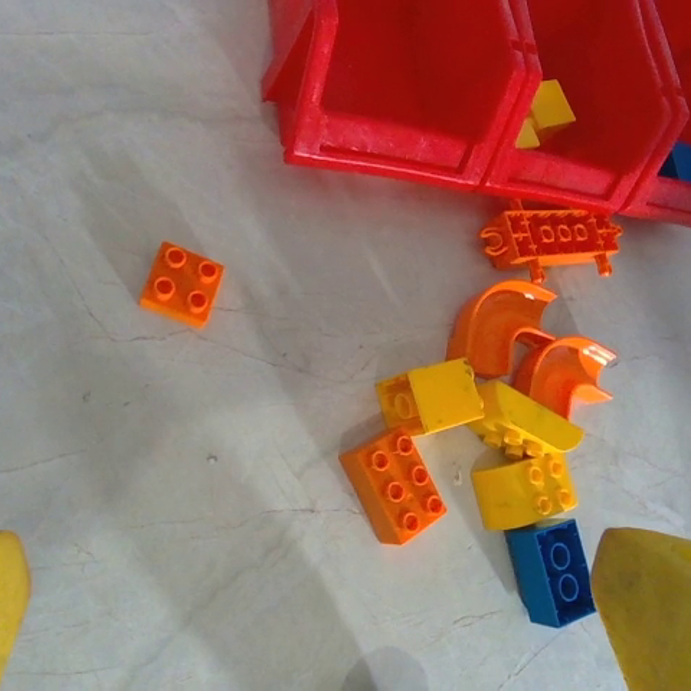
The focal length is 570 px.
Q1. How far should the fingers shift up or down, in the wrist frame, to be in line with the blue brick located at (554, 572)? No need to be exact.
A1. down 163 millimetres

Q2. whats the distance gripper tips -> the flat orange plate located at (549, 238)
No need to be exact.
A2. 321 millimetres

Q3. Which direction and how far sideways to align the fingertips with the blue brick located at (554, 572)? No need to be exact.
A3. right 131 millimetres

